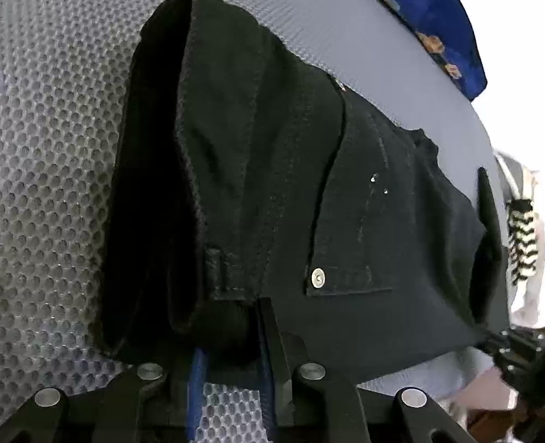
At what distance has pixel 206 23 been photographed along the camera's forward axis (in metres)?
0.11

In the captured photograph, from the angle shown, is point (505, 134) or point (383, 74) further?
point (505, 134)

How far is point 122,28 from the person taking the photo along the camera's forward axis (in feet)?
0.49

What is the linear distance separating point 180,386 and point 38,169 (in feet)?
0.34

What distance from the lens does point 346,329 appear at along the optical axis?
189 millimetres

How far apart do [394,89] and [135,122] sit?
325 millimetres

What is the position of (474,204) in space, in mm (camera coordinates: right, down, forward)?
(345, -27, 495)

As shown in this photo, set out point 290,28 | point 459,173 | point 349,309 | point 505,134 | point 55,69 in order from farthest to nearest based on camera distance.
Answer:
point 505,134 > point 459,173 > point 290,28 > point 349,309 > point 55,69

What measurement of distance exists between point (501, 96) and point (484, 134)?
0.454 feet

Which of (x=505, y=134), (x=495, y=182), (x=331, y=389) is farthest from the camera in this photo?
(x=505, y=134)

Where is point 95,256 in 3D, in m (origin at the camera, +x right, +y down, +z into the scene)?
(-0.071, 0.015, 0.121)

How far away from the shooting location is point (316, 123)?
0.17 m

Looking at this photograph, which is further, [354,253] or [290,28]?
[290,28]

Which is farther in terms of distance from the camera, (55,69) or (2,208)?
(55,69)

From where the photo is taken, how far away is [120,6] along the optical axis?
15.2cm

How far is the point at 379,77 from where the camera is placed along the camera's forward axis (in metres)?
0.34

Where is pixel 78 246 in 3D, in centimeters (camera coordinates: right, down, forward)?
(-7.7, 1.0, 11.8)

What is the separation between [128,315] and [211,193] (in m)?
0.06

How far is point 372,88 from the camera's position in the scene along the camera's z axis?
1.042ft

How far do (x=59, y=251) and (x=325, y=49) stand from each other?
27.0cm

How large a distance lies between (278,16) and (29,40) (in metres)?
0.20

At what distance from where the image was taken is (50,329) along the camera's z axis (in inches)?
4.05

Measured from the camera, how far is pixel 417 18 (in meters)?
0.45
